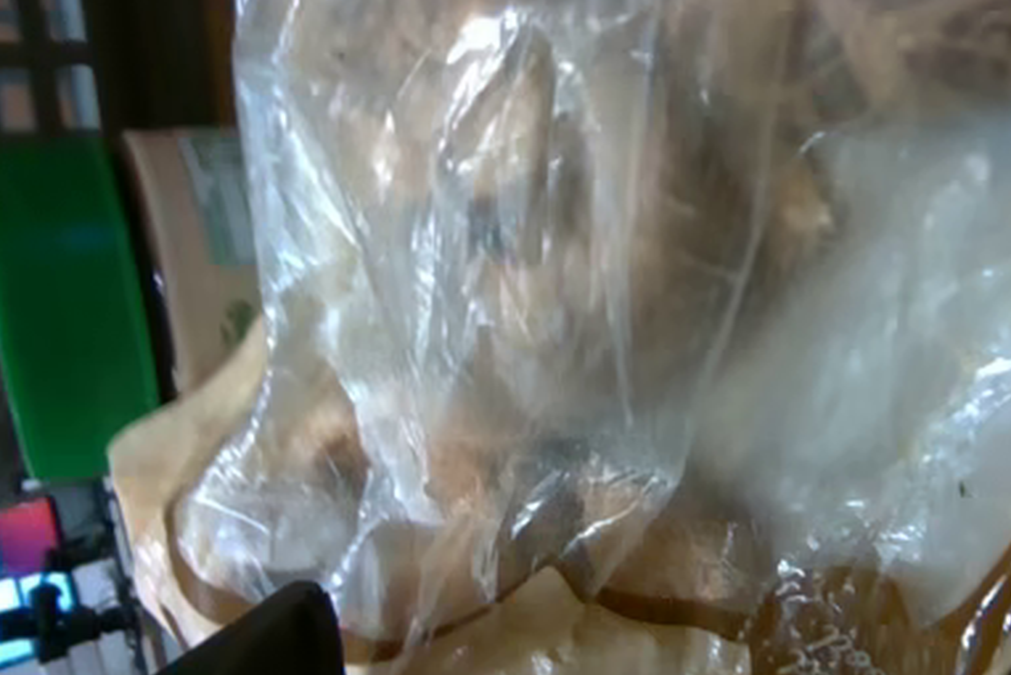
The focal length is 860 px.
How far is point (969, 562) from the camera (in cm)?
8.4
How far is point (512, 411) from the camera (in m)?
0.114
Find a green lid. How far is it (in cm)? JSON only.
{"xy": [51, 239], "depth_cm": 15.7}
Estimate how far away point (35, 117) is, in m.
0.353
